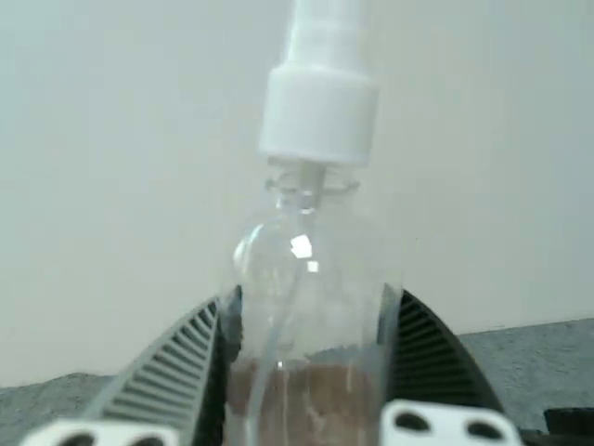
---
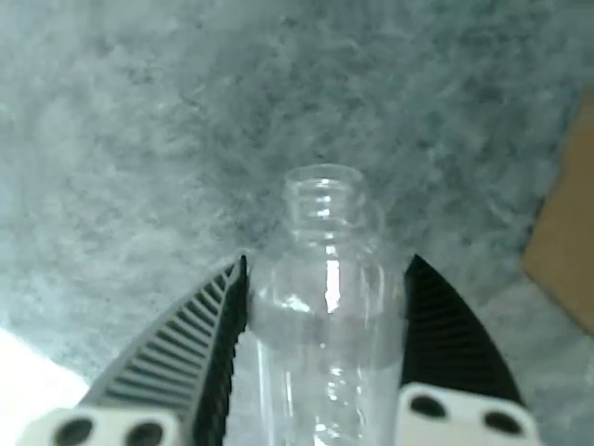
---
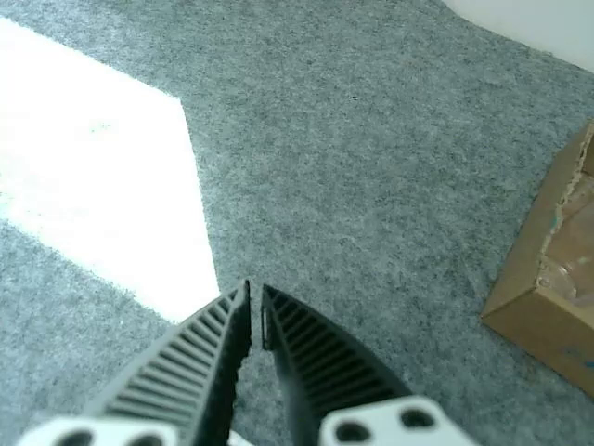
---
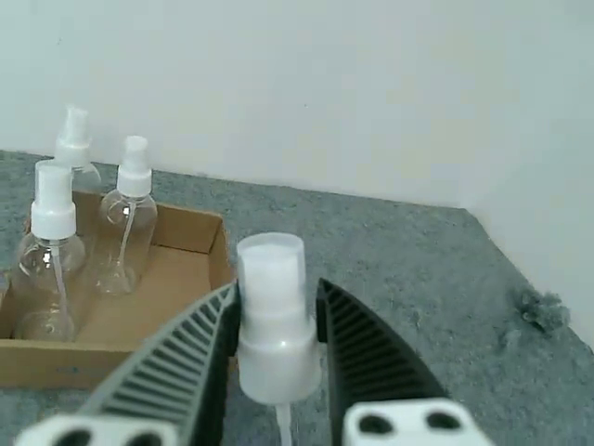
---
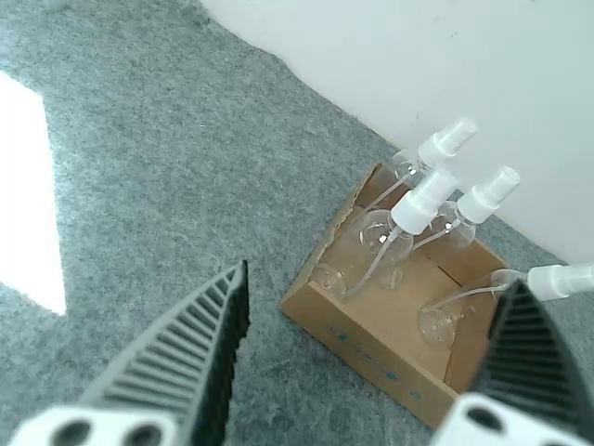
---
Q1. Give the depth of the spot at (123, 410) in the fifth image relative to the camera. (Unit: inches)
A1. Around 2.9 inches.

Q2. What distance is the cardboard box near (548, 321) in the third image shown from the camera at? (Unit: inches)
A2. Around 8.2 inches.

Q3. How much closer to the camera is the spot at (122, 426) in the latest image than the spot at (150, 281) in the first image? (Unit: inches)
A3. 19.8 inches.

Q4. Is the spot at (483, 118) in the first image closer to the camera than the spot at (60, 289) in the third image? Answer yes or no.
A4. No.

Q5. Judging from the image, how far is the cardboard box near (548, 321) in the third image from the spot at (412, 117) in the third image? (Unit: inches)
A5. Around 6.7 inches.

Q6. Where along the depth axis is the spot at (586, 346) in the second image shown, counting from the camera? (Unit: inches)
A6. Around 5.7 inches.

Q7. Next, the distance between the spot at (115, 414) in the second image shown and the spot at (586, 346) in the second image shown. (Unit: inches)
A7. Around 6.0 inches.

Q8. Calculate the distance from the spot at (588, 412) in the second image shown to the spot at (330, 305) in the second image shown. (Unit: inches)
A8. Around 4.5 inches.

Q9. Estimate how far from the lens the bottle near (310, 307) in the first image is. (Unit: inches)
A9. Around 4.1 inches.

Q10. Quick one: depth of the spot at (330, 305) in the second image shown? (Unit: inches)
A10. Around 5.1 inches.

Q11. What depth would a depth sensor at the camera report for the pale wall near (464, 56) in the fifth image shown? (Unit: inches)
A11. Around 16.8 inches.

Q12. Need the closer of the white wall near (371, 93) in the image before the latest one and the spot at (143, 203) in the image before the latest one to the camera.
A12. The spot at (143, 203) in the image before the latest one.

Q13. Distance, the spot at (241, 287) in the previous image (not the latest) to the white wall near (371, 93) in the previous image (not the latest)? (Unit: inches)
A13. Around 20.4 inches.

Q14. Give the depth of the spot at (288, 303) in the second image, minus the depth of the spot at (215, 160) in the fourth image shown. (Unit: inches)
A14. -17.7 inches.

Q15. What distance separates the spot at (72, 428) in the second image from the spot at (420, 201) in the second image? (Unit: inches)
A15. Around 4.0 inches.

